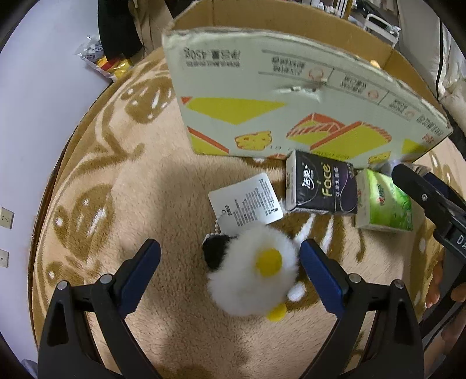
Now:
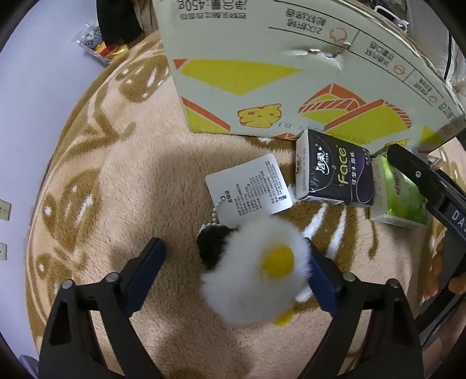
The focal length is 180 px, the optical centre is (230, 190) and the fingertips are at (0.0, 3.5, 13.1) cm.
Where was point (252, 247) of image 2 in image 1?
[248, 251]
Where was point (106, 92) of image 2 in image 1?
[113, 111]
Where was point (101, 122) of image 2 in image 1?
[110, 140]
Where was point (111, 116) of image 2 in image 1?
[120, 136]
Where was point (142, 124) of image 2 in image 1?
[150, 145]
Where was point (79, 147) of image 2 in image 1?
[90, 163]
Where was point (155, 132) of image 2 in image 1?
[163, 153]
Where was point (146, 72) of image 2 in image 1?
[150, 94]
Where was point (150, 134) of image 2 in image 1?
[158, 155]
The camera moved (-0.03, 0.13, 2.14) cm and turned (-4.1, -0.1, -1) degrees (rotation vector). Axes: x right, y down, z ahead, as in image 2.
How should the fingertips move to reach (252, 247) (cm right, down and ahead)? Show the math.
In image 1: (248, 251)
Lens distortion: too large to triangulate
Estimated depth: about 7.6 cm
Right of the camera = (x - centre x) * depth / focal length = (252 - 230) * 7.6 / 180 = 0.9 cm
Down from the camera = (y - centre y) * depth / focal length = (247 - 190) * 7.6 / 180 = 2.4 cm
From the fingertips = (right, down, depth) - fingertips = (0.9, 2.4, 7.6) - (0.0, 3.5, 13.1) = (0.9, -1.1, -5.5) cm
If I closed now, would that point be between the fingertips? no
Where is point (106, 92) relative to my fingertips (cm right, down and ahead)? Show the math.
In image 1: (113, 111)
Lens distortion: too large to triangulate
Estimated depth: about 18.1 cm
Right of the camera: about -17.5 cm
Down from the camera: about -13.9 cm
From the fingertips = (right, down, depth) - fingertips = (-17.5, -13.9, 18.1) - (0.0, 3.5, 13.1) = (-17.5, -17.4, 5.0) cm
If I closed now, would that point be between the fingertips? no
